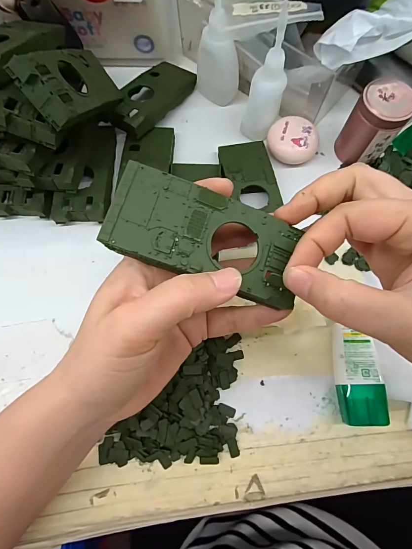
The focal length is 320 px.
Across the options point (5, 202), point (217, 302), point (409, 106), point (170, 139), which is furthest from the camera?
point (170, 139)

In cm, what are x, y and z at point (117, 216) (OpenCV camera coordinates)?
(-4.3, -2.8, 15.7)

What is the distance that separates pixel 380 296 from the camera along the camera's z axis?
138 mm

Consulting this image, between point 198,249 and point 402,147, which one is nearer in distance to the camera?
point 198,249

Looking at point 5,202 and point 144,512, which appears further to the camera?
point 5,202

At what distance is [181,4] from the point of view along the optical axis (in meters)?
0.313

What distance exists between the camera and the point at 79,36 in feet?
1.061

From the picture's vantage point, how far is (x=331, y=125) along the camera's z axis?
32.9 cm

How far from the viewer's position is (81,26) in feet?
1.042

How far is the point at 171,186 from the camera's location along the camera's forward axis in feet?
0.537

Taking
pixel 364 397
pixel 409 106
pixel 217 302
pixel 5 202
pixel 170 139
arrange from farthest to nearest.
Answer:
pixel 170 139
pixel 5 202
pixel 409 106
pixel 364 397
pixel 217 302

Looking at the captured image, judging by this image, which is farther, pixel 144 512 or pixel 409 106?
pixel 409 106

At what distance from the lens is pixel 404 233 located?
0.141 meters

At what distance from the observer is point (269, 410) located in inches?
9.85

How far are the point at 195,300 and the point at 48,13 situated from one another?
314mm

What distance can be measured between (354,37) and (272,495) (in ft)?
1.131

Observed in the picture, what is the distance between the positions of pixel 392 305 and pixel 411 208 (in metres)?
0.044

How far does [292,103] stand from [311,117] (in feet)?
0.075

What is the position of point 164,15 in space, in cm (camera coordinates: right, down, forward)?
(-4.1, -25.6, 31.6)

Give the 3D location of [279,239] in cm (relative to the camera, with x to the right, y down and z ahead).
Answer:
(4.0, -1.9, 17.2)

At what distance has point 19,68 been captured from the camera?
21.0cm

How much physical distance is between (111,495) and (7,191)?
26.4 cm
